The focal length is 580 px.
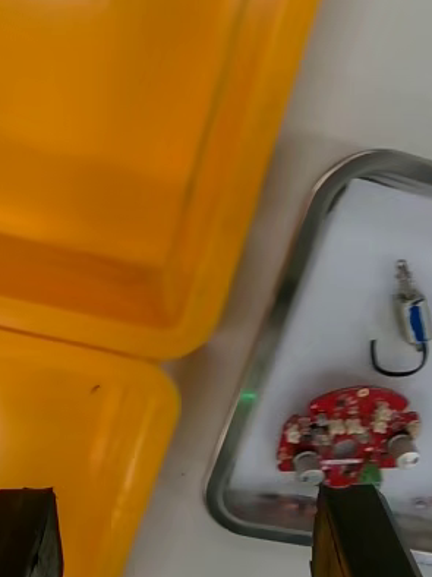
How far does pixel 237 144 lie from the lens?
0.801 feet

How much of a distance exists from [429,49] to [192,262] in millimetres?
173

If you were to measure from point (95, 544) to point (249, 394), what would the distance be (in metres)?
0.13

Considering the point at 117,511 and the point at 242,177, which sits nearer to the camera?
the point at 242,177

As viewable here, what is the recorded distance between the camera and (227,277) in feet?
0.88

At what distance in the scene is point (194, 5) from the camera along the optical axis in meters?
0.28

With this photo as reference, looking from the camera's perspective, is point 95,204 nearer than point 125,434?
Yes

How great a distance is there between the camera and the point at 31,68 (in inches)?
11.03

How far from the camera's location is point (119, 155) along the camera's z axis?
30.4cm

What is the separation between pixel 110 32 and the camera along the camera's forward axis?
278 mm

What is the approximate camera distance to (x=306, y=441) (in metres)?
0.38

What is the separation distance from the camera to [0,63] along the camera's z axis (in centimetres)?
27.7

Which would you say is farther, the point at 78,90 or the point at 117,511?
the point at 117,511

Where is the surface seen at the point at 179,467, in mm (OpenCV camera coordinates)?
(-25, 119, 396)

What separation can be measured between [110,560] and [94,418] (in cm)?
8.2

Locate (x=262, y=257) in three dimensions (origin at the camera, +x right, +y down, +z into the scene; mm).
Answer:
(27, -19, 341)

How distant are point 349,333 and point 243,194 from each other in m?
0.15

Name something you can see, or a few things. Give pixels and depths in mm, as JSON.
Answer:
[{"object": "board", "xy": [347, 435], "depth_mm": 383}]
